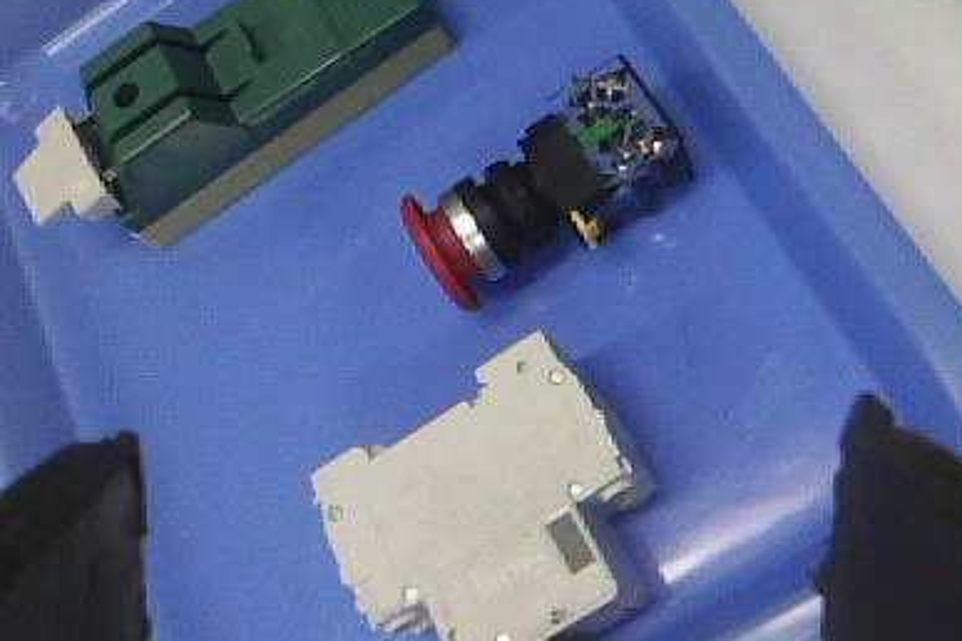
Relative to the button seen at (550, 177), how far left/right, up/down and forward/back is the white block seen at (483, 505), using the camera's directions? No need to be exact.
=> 2 cm to the left / 8 cm down / 3 cm back
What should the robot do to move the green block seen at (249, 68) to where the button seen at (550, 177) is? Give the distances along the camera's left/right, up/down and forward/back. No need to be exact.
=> 9 cm to the right / 4 cm down / 5 cm back
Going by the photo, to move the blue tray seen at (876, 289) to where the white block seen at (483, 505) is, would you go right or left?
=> left
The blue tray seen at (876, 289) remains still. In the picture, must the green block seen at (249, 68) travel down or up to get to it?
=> down
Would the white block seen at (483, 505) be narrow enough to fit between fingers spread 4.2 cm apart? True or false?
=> false
